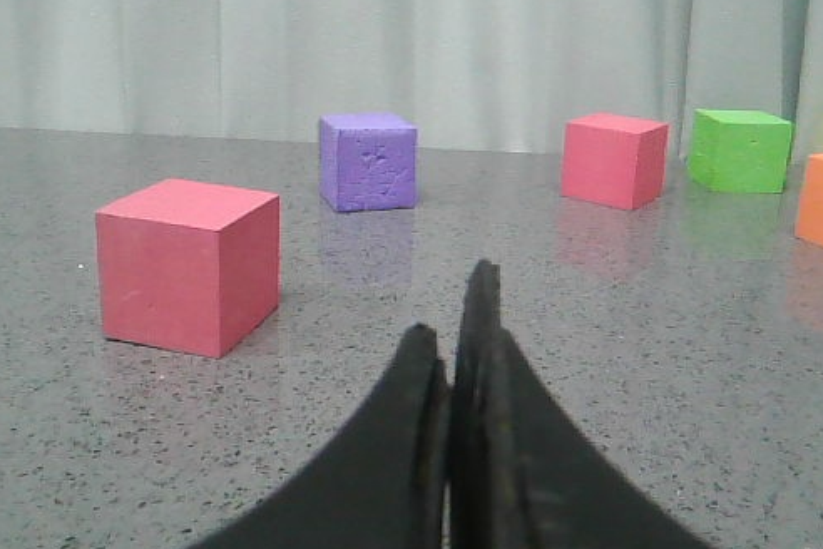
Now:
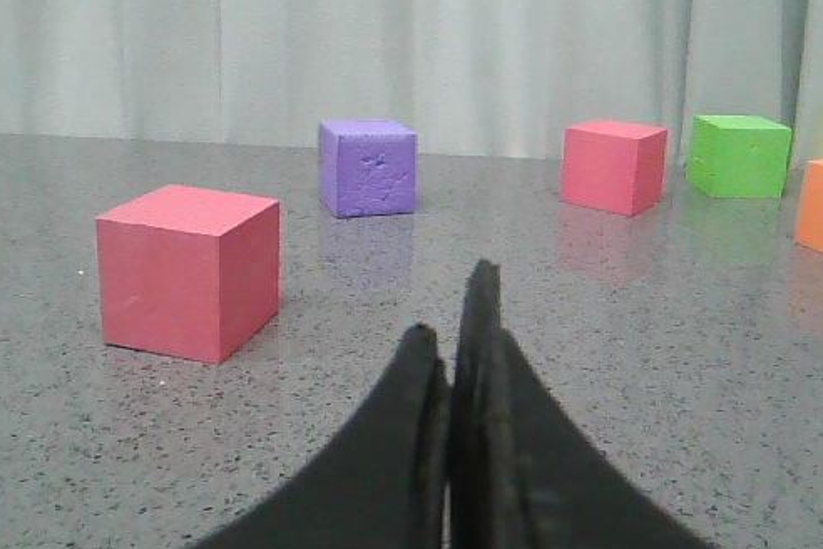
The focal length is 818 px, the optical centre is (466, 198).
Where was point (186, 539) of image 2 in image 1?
[186, 534]
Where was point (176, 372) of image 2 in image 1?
[176, 366]
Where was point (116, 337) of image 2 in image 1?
[115, 331]
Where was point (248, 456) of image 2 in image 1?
[248, 450]
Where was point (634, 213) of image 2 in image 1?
[635, 208]
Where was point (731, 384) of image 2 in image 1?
[732, 378]
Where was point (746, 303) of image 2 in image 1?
[747, 298]
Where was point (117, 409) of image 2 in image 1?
[117, 403]
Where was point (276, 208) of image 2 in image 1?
[276, 202]
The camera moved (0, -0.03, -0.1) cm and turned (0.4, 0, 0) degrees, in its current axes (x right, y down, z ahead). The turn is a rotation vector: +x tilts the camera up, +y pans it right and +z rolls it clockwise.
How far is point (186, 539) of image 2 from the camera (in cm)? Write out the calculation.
In image 1: (186, 534)
Lens distortion: small
Without the rotation = (186, 534) rotated by (-0.4, 0, 0) degrees = (185, 541)
Disparity in y = 541 - 539 = 2 px, too small to triangulate
Estimated depth ≈ 25.6 cm
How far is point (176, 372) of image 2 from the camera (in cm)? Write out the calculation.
In image 1: (176, 366)
Lens distortion: small
Without the rotation = (176, 366) rotated by (-0.4, 0, 0) degrees = (176, 372)
Disparity in x = 176 - 176 = 0 px, too small to triangulate
Estimated depth ≈ 35.7 cm
